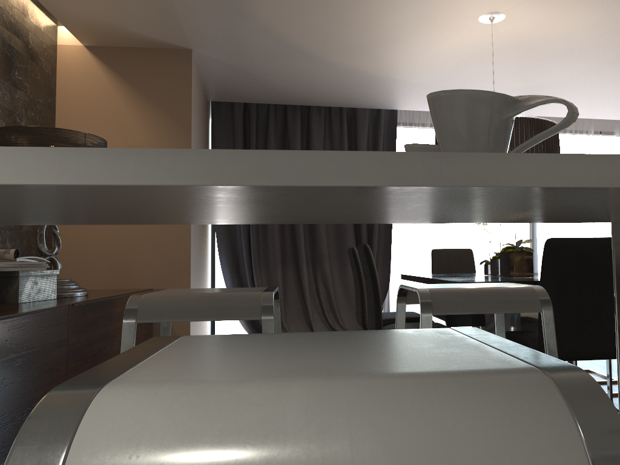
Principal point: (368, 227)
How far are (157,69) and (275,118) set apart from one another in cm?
182

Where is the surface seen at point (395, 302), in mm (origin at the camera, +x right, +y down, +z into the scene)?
(308, 859, 6084)

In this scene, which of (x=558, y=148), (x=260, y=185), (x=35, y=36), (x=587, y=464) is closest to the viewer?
(x=587, y=464)

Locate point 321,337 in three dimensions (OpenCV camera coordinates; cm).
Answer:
(-5, 11, 52)

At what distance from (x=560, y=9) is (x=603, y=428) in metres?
3.71

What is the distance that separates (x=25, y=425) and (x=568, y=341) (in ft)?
7.98

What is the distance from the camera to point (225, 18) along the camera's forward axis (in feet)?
11.7

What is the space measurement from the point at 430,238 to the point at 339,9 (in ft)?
10.9

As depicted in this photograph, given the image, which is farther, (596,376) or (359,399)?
(596,376)

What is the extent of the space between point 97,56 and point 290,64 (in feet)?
4.75

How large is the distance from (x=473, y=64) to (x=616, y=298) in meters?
3.54

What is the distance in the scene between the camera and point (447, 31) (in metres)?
3.81

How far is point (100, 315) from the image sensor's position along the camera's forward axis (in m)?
2.89

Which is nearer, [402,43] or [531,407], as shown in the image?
[531,407]

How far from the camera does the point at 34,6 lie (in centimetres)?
361

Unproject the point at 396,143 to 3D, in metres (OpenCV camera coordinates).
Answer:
(0.31, -0.95, 5.99)

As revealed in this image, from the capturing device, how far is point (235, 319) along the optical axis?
1264 millimetres

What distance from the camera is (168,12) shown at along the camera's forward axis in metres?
3.47

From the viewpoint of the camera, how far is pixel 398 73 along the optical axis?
4.66 m

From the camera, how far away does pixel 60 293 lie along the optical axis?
2.96 m

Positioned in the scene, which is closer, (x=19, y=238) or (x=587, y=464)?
(x=587, y=464)

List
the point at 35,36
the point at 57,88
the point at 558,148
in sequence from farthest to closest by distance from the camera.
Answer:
the point at 57,88
the point at 35,36
the point at 558,148

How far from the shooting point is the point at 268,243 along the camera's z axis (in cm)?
558
